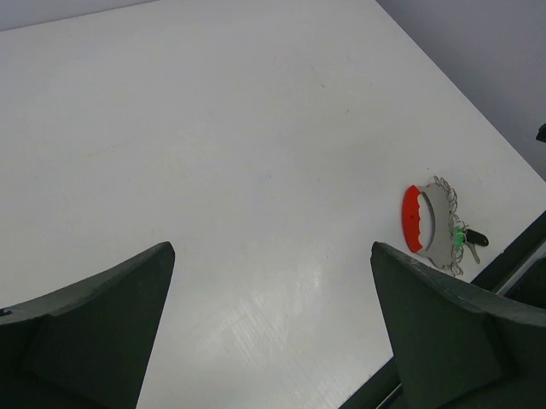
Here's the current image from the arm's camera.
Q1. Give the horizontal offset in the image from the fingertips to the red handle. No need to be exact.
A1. right by 22 cm

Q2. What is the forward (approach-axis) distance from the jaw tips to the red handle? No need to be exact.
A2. around 26 cm

